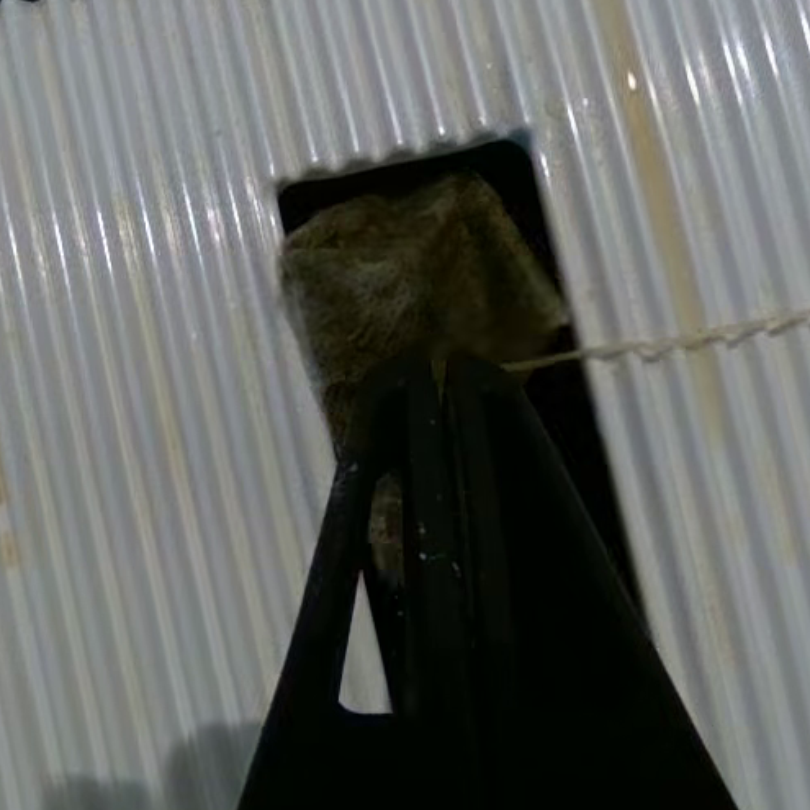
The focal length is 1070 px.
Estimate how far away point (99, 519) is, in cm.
12.2
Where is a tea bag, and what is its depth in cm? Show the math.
Position in the image: (414, 280)
Endpoints: (301, 342), (523, 240)
Size in the image = √((523 - 301)² + (342 - 240)²) = 244 px
Real size ≈ 2.8 cm
Depth = focal length · real size / size in the image = 1070 · 2.8 / 244 = 12.3 cm
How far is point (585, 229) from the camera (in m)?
0.126
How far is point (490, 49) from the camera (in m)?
0.128
